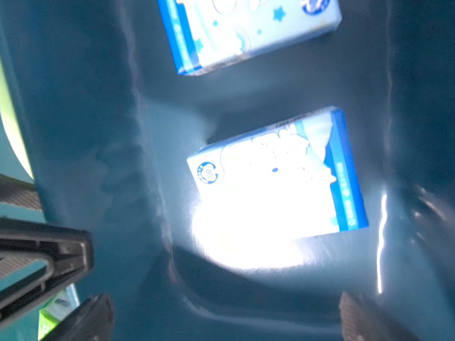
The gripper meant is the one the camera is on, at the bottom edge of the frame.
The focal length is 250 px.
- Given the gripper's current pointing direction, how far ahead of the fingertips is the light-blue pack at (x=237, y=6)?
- Around 61 mm.
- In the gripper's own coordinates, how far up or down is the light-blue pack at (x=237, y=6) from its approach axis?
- Up by 100 mm.
